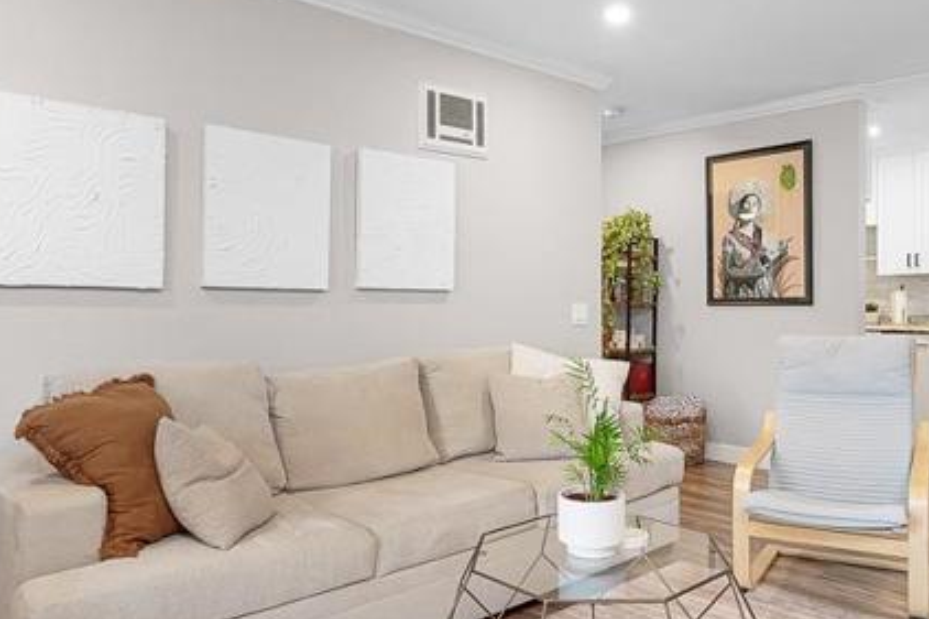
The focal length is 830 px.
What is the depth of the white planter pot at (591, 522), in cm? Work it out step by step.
Endpoints: (556, 526), (626, 526)
Real size ~ 18.4 cm
Apparent size = 626 - 556 = 70 px
Distance = focal length * real size / apparent size = 830 * 18.4 / 70 = 218.2 cm
